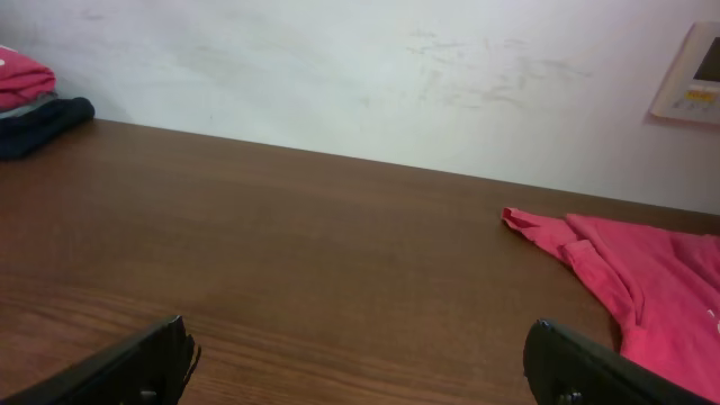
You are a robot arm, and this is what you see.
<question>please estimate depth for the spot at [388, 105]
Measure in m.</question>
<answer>0.579</answer>
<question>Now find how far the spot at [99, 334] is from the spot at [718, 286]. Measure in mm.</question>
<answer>591</answer>
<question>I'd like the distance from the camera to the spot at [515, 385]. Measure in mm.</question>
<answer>277</answer>
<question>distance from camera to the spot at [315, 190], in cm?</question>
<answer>51.4</answer>
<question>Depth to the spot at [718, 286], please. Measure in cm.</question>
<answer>38.5</answer>
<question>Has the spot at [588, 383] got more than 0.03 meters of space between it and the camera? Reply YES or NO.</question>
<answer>YES</answer>
